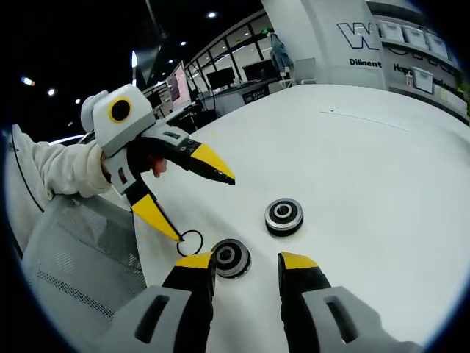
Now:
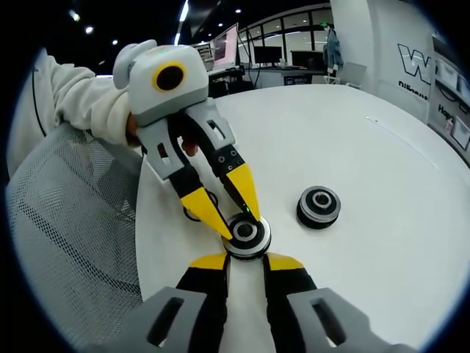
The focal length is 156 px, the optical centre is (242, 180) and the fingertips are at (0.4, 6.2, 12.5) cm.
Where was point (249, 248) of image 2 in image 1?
[230, 266]
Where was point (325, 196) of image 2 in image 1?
[285, 206]
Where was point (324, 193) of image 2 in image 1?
[283, 204]
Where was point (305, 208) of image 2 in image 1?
[270, 222]
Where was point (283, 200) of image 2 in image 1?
[254, 220]
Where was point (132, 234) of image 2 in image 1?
[144, 280]
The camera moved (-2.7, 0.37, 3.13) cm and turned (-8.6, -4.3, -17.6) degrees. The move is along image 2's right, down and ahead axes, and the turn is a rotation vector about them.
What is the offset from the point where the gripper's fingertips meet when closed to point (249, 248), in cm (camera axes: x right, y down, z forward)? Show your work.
Same point in image 1: (230, 266)
Lens distortion: too large to triangulate
Estimated depth ≈ 11.3 cm
Right of the camera ≈ 0.5 cm
Down from the camera ≈ 5.3 cm
Offset = (right, down, depth) − fingertips = (0.5, 5.3, 11.3) − (0.4, 6.2, 12.5) = (0.1, -0.9, -1.2) cm
Between the fingers? yes
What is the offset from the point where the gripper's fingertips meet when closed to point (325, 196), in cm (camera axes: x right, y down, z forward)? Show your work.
Same point in image 1: (285, 206)
Lens distortion: too large to triangulate
Estimated depth ≈ 13.3 cm
Right of the camera ≈ 7.9 cm
Down from the camera ≈ 1.5 cm
Offset = (right, down, depth) − fingertips = (7.9, 1.5, 13.3) − (0.4, 6.2, 12.5) = (7.5, -4.7, 0.8) cm
Between the fingers? no
